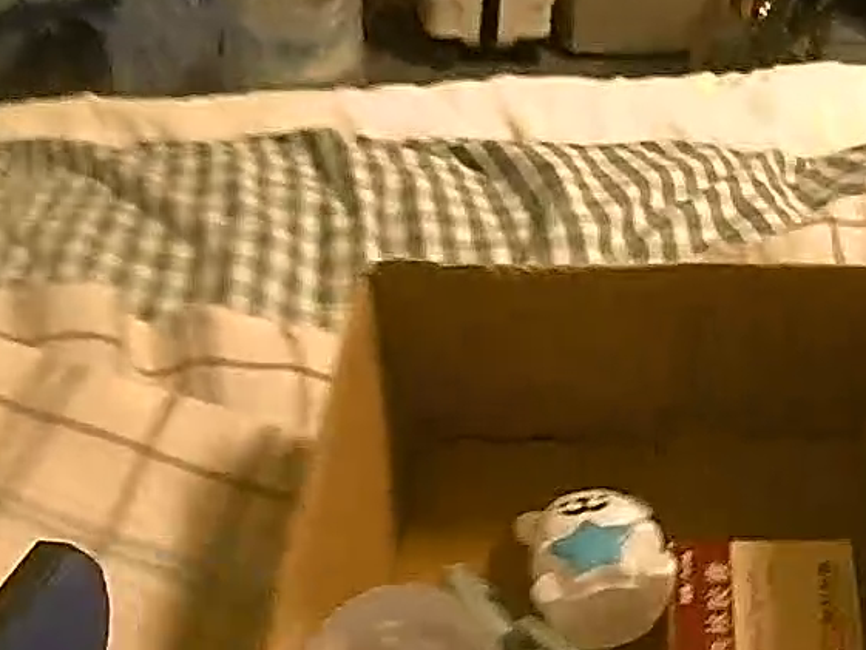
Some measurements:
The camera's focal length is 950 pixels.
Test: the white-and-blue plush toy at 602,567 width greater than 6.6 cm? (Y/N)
N
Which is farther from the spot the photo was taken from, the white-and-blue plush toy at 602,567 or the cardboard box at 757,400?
The cardboard box
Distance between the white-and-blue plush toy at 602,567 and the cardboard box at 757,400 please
11.2 cm
